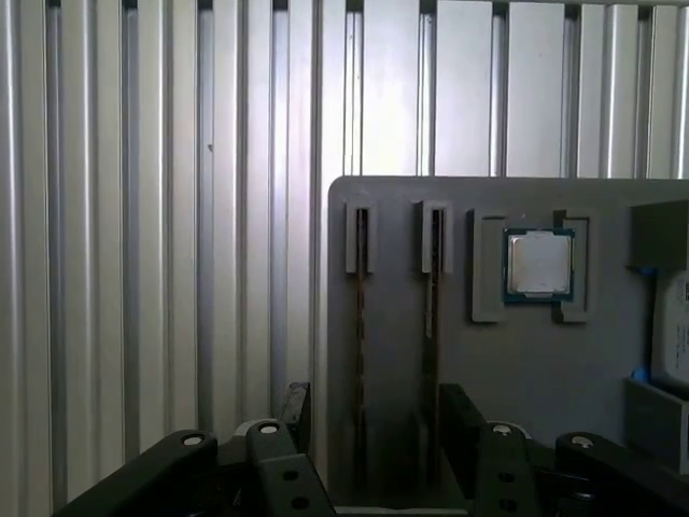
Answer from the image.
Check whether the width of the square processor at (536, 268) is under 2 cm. no
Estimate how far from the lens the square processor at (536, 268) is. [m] The camera is 0.211 m from the square processor at (536, 268).
